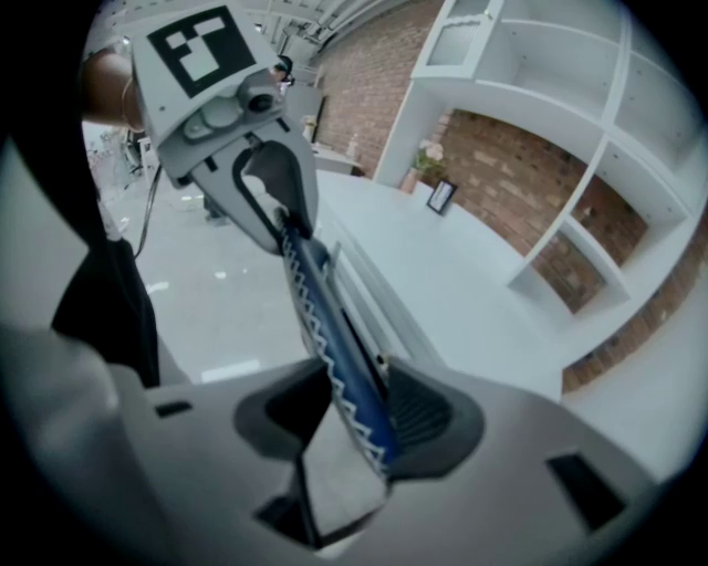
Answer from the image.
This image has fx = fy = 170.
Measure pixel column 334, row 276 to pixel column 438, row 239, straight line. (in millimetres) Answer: 321
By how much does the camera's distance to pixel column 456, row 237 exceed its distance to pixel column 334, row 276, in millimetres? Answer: 130
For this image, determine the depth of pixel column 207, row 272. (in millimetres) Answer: 894
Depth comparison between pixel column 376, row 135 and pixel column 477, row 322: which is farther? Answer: pixel column 376, row 135
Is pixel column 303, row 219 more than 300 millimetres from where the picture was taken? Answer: no
